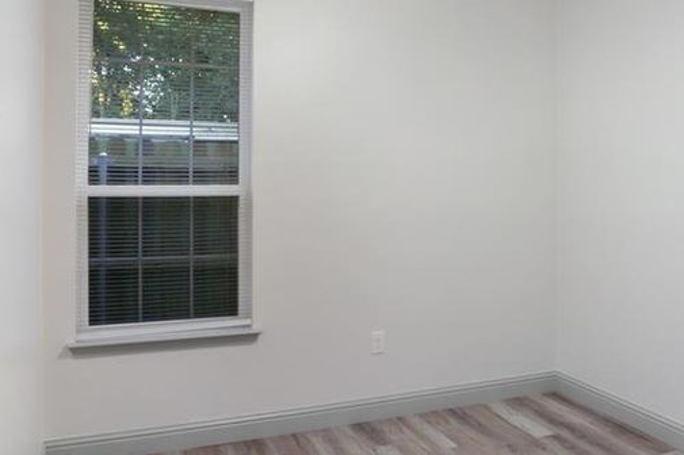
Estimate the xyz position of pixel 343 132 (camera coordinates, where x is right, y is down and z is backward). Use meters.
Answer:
(0.00, -0.53, -3.01)

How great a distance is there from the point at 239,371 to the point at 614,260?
2172 millimetres

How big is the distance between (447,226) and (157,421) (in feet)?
6.16

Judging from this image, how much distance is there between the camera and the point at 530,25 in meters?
3.46

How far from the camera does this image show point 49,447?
8.48ft

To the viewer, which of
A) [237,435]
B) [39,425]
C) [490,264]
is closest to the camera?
[39,425]

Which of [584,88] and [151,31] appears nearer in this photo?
[151,31]

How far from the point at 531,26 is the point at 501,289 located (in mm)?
1658

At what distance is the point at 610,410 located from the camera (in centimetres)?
330

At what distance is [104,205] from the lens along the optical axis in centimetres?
269

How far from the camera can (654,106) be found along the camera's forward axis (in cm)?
294

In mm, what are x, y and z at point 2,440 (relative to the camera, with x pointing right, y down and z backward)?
(-1003, 621, -1660)

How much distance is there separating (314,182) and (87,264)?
120 cm

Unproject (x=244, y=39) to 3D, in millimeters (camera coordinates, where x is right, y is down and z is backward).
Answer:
(-513, -987, -2816)

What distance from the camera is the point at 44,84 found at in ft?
8.00

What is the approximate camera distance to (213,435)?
287 cm

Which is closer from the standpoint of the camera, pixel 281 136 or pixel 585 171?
pixel 281 136

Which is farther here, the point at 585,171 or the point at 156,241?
the point at 585,171

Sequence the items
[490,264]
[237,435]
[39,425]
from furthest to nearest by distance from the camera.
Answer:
[490,264]
[237,435]
[39,425]

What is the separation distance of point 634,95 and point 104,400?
3144 millimetres

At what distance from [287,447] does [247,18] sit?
7.21 ft

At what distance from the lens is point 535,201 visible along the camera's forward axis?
3560 mm

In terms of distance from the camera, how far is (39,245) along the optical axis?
2.44 metres
